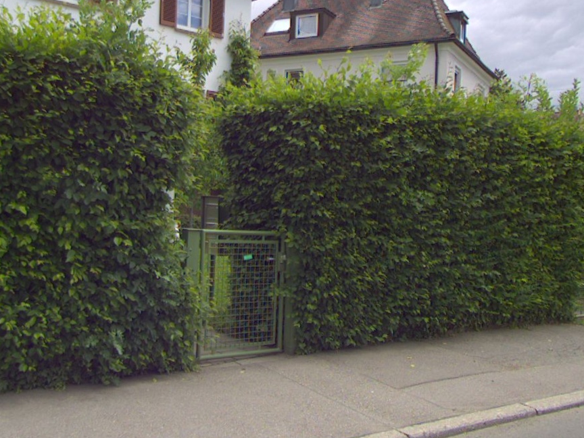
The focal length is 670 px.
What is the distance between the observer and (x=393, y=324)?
24.9 feet

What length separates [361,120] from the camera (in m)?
6.69

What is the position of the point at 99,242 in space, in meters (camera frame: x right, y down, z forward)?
(-1.57, 0.19, 5.24)

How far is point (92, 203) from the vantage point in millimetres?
4975

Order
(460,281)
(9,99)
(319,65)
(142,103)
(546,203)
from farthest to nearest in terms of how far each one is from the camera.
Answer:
(546,203), (460,281), (319,65), (142,103), (9,99)

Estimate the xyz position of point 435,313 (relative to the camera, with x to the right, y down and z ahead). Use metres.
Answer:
(1.58, 1.02, 7.78)

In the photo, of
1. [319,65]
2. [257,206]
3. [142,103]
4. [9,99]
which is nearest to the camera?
[9,99]

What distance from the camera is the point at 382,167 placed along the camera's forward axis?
6.86 m

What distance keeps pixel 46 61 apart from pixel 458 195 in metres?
4.77

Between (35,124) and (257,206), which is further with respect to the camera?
(257,206)

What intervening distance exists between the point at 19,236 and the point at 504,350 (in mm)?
5117

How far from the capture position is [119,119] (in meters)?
5.09

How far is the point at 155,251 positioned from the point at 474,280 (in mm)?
4125

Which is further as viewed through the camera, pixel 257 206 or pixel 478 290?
pixel 478 290

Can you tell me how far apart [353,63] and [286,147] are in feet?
4.54

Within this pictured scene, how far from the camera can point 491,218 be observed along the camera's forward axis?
8.10m

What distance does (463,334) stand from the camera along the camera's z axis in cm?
783

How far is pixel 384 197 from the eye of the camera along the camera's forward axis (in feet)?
23.0

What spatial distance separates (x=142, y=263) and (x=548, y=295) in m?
5.90

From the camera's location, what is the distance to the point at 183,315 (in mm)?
5680

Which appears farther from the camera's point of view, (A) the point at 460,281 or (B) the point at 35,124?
(A) the point at 460,281

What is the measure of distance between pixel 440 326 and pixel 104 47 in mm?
5059

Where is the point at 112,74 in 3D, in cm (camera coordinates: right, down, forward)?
(-136, -106, 491)
